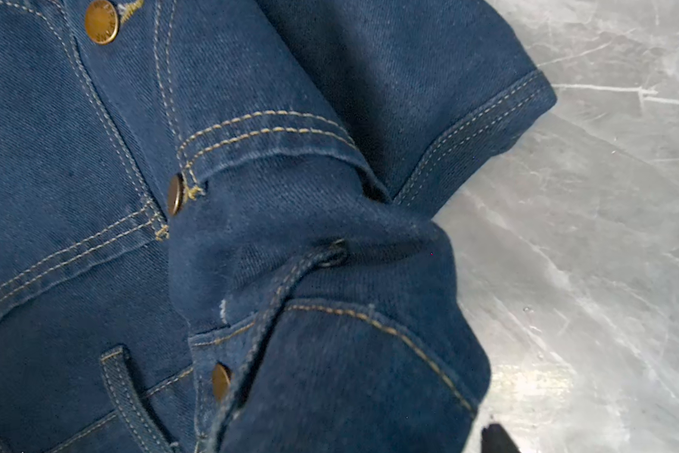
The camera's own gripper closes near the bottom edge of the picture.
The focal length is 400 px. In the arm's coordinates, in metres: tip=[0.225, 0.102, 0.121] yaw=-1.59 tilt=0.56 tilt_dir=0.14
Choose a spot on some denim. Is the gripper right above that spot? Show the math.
Denim: pixel (50, 268)
Going straight down, the gripper lands at: (405, 341)
Error right in the image ≈ -0.173 m
Error up in the image ≈ 0.035 m
Image right, in the arm's axes = (cos(yaw), sin(yaw)) = (cos(-1.59), sin(-1.59)) = (-0.019, -1.000)
Image up, in the arm's axes = (-sin(yaw), cos(yaw)) = (1.000, -0.019)
Move = error right × image right + error up × image up = -0.173 × (-0.019, -1.000) + 0.035 × (1.000, -0.019) = (0.038, 0.172) m
Target = tip + move = (0.225, 0.102) + (0.038, 0.172) = (0.263, 0.274) m
Length of the move = √(0.038² + 0.172²) = 0.176 m
Lined up (within 0.02 m)? 0.176 ≥ 0.02, so no
